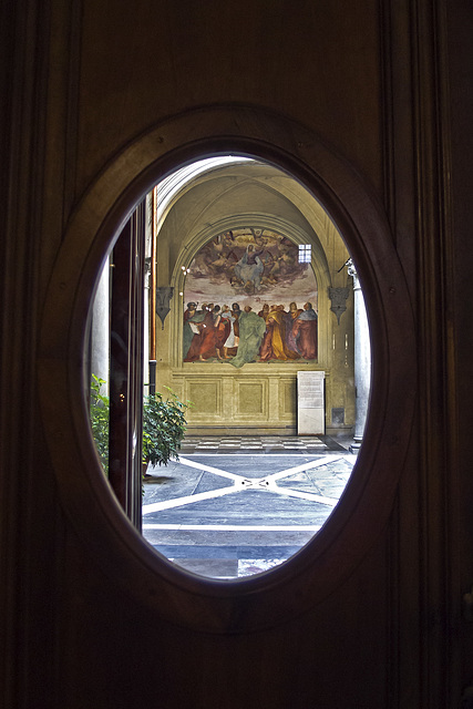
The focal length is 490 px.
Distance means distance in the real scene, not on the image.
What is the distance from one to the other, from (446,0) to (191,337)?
11317 millimetres

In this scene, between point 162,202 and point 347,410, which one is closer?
point 162,202

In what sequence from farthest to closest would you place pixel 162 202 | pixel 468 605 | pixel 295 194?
pixel 295 194 > pixel 162 202 > pixel 468 605

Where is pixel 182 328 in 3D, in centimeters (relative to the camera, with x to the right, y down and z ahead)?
(-134, -64, 1213)

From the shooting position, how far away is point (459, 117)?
0.93m

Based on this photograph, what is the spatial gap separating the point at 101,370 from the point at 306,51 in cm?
270

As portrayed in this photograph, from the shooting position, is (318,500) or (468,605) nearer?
(468,605)

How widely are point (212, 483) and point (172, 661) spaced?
4.84 metres

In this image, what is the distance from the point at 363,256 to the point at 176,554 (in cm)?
247

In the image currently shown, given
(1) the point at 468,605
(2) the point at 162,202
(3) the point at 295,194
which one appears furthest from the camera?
(3) the point at 295,194

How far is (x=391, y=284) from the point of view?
917mm

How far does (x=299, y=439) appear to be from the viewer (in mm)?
10961

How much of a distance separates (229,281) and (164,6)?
37.9 ft

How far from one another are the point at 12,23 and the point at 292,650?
129 cm

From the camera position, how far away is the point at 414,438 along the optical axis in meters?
0.90

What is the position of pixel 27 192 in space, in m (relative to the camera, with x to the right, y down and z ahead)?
(-0.39, -0.30, 0.92)

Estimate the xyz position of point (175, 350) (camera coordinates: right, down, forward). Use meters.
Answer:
(-1.48, -0.09, 11.97)

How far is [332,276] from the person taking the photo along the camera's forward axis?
1191cm

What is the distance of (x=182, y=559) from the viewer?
2.77 m

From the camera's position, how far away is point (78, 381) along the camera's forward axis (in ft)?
3.01

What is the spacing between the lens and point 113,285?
1688mm

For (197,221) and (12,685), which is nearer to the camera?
(12,685)

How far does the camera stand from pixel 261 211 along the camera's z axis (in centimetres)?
1200
